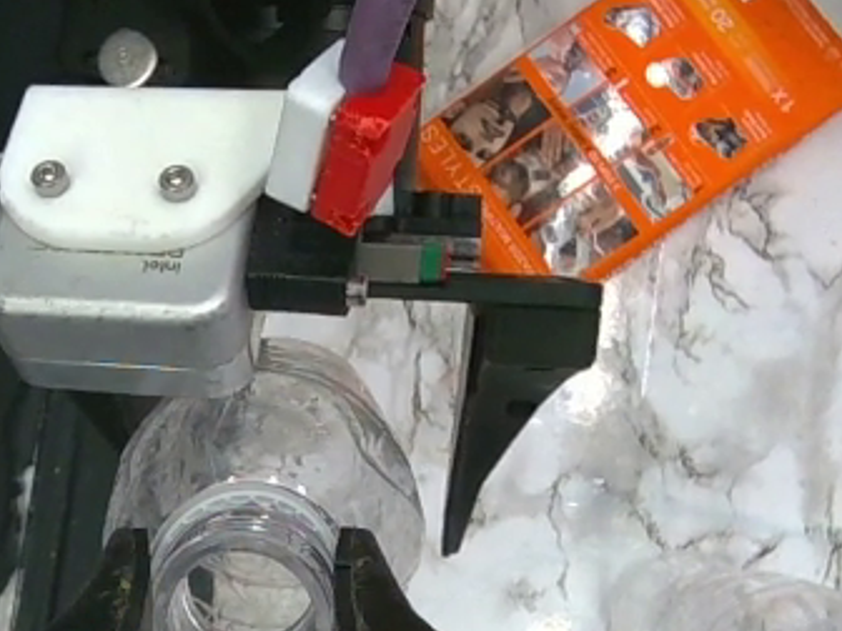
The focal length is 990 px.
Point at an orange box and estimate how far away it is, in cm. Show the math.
Location: (705, 66)
Edge pixels: (570, 22), (701, 206)
Size in the image = √((701 − 570)² + (206 − 22)²) = 226 px
Physical size ≈ 9.9 cm
Distance = focal length × physical size / size in the image = 990 × 9.9 / 226 = 43.4 cm
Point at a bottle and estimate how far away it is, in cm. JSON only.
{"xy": [249, 482], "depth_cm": 14.9}
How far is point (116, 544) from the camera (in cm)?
13.6
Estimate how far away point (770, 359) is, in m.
0.439
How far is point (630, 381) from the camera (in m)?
0.447
